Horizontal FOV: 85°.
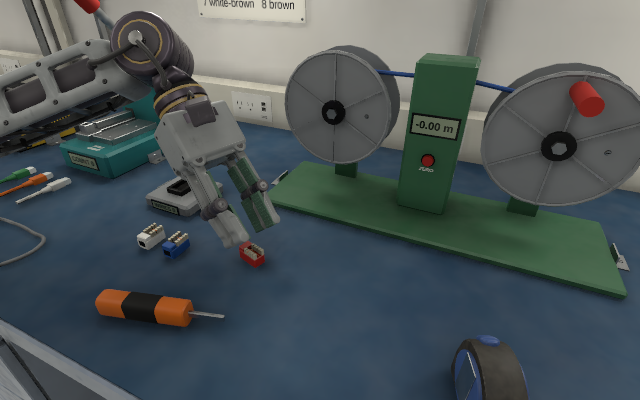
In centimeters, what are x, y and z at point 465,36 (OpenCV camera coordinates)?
(28.0, -31.4, 67.1)

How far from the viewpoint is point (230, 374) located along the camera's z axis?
1.074 ft

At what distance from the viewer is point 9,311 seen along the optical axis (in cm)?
38.7

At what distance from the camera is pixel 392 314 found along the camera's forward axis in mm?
389

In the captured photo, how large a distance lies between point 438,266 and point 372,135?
0.205 m

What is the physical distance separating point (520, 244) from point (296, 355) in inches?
13.31

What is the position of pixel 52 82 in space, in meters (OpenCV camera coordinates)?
(-0.297, -0.130, 0.388)

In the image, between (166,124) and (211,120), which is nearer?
(211,120)

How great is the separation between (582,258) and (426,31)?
1.620 ft

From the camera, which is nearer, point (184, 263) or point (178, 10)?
point (184, 263)

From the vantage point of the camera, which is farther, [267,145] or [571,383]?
[267,145]

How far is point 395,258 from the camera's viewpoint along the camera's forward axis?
1.536 feet

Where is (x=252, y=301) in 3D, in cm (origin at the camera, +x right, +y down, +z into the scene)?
(-7.8, 11.7, 40.3)

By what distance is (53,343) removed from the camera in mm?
353

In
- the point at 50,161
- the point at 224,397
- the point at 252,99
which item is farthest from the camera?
the point at 252,99

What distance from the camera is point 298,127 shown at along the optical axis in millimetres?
555

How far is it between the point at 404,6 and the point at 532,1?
22.2 cm

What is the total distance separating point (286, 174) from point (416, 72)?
0.294 meters

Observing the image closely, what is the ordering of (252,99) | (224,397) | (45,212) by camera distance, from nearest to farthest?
1. (224,397)
2. (45,212)
3. (252,99)

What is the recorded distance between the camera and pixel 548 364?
0.339 meters

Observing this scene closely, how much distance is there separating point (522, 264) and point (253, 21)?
0.766 m

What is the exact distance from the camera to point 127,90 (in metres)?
0.409

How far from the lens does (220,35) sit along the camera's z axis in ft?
2.922
